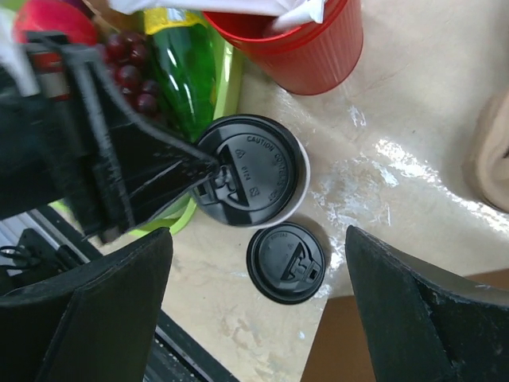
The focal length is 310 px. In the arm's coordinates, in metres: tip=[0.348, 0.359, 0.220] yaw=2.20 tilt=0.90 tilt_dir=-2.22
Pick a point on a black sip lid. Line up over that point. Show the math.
Black sip lid: pixel (258, 154)
Going straight down, the gripper lands at: (323, 207)
Gap right in the image ~ -0.027 m
Gap up in the image ~ 0.046 m
Image right, in the arm's axes = (cos(yaw), sin(yaw)) = (cos(2.20), sin(2.20)) = (-0.589, 0.808)
Image up, in the arm's axes = (-sin(yaw), cos(yaw)) = (-0.808, -0.589)
Move = gap right * image right + gap up * image up = -0.027 * (-0.589, 0.808) + 0.046 * (-0.808, -0.589) = (-0.021, -0.049) m
New position = tip + move = (0.348, 0.359) + (-0.021, -0.049) = (0.327, 0.310) m
Length of the move = sqrt((-0.021)**2 + (-0.049)**2) = 0.053 m
Lined up to begin with (within 0.02 m)? 0.053 >= 0.02, so no
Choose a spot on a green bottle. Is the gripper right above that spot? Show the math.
Green bottle: pixel (179, 39)
Going straight down, the gripper lands at: (323, 207)
Gap right in the image ~ -0.137 m
Gap up in the image ~ 0.172 m
Image right, in the arm's axes = (cos(yaw), sin(yaw)) = (cos(2.20), sin(2.20)) = (-0.589, 0.808)
Image up, in the arm's axes = (-sin(yaw), cos(yaw)) = (-0.808, -0.589)
Move = gap right * image right + gap up * image up = -0.137 * (-0.589, 0.808) + 0.172 * (-0.808, -0.589) = (-0.058, -0.212) m
New position = tip + move = (0.348, 0.359) + (-0.058, -0.212) = (0.290, 0.147) m
Length of the move = sqrt((-0.058)**2 + (-0.212)**2) = 0.220 m
Lined up (within 0.02 m)? 0.220 >= 0.02, so no
